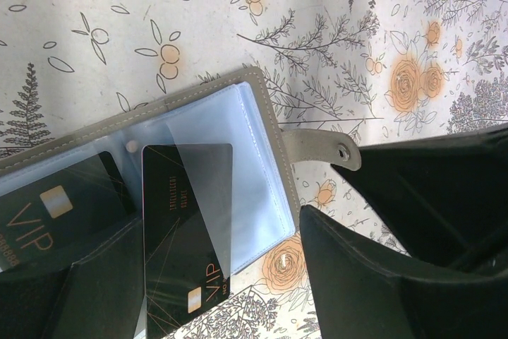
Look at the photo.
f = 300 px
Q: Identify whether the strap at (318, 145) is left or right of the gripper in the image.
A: Right, judging by the image.
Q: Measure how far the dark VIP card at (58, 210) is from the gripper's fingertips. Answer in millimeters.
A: About 74 mm from the dark VIP card at (58, 210).
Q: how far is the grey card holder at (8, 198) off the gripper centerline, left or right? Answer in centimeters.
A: Looks like 8 cm to the left.
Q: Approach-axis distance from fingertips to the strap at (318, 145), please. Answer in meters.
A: Around 0.04 m to go.
